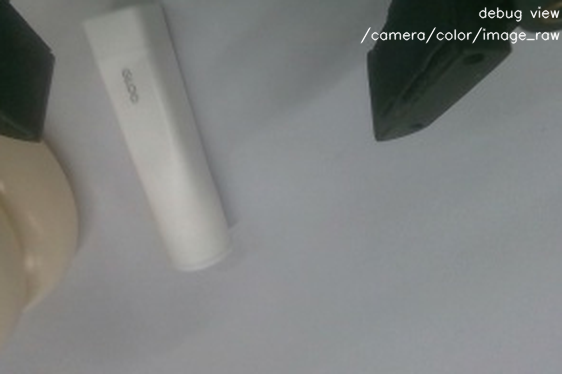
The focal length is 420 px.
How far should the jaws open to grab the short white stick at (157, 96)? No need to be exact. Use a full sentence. A grasp on the short white stick at (157, 96) requires a jaw opening of about 23 mm.
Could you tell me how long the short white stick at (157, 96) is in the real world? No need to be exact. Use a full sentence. Physically, the short white stick at (157, 96) is about 89 mm in length.
